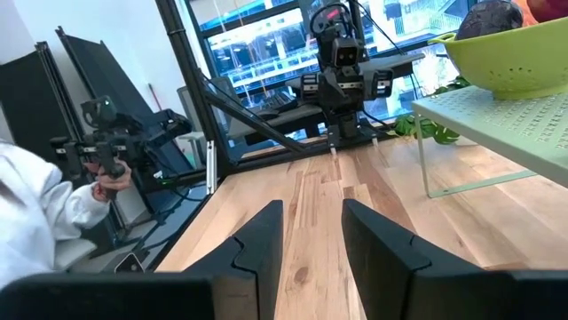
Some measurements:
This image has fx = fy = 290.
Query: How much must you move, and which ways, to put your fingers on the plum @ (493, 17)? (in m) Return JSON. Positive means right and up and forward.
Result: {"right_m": 0.179, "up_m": 0.088, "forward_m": 0.202}
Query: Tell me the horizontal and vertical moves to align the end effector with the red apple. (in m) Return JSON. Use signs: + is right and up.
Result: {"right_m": 0.211, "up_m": 0.088}
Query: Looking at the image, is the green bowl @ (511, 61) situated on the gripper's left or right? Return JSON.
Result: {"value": "right"}
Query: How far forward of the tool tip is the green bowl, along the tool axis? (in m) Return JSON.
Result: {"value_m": 0.175}
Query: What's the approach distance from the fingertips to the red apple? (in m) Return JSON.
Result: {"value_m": 0.182}
